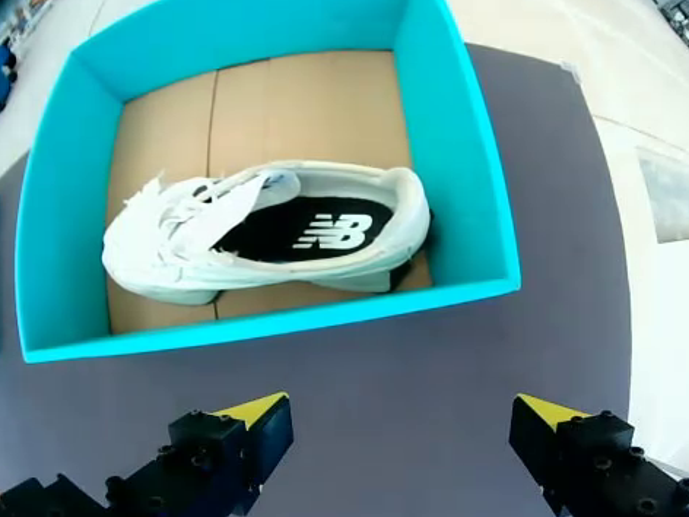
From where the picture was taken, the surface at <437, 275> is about 265 millimeters away.
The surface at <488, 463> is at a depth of 264 millimeters.
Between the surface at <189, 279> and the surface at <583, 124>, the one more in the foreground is the surface at <189, 279>.
